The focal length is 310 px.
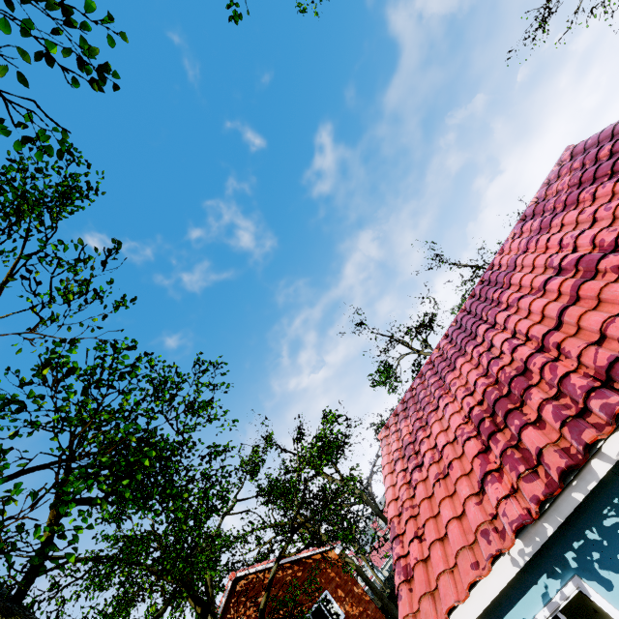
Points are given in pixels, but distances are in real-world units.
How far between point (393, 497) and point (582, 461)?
4.94 m

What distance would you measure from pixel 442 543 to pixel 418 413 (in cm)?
376

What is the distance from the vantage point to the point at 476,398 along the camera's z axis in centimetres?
670

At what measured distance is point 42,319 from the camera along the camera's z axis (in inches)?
260

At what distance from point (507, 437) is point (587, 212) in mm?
4784

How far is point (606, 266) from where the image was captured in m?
5.07

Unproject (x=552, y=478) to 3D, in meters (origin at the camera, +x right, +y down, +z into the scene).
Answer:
(3.28, 2.27, 4.17)

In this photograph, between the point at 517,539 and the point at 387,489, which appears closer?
the point at 517,539

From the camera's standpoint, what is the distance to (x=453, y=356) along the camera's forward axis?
8.55 metres

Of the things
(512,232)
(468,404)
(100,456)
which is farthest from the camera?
(512,232)

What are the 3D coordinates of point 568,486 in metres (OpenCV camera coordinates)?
(3.34, 2.28, 4.00)

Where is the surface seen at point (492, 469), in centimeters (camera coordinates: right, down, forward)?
(307, 268, 518)

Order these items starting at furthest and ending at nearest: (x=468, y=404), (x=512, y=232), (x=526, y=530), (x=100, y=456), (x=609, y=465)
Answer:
(x=512, y=232) → (x=100, y=456) → (x=468, y=404) → (x=526, y=530) → (x=609, y=465)

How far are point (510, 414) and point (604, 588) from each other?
7.64ft

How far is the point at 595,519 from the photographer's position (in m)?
4.27

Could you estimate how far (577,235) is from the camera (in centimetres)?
612

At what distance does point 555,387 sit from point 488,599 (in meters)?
3.20

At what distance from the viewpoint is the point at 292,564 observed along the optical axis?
704 inches

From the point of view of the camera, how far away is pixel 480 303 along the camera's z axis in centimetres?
881

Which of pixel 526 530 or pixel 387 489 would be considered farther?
pixel 387 489

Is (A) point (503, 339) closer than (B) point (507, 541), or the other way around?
(B) point (507, 541)

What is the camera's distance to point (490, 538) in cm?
451

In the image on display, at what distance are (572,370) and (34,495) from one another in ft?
24.2
